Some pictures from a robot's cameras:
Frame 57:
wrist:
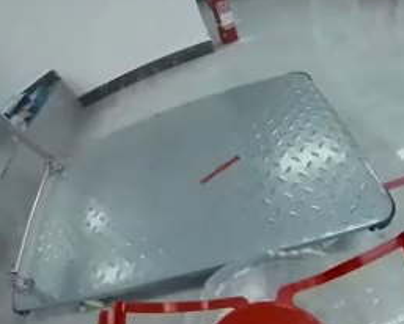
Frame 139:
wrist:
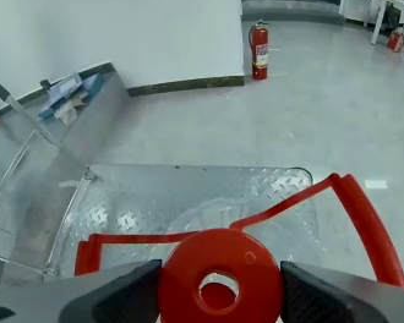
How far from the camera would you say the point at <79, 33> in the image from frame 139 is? Approximately 1178 mm.
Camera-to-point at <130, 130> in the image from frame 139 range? Roughly 1369 mm from the viewpoint.
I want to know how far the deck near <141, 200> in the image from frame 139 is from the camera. 733 mm from the camera.
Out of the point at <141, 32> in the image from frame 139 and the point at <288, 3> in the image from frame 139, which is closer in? The point at <141, 32> in the image from frame 139 is in front.
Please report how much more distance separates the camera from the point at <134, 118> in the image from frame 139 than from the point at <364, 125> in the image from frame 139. The point at <134, 118> in the image from frame 139 is 521 mm farther back.
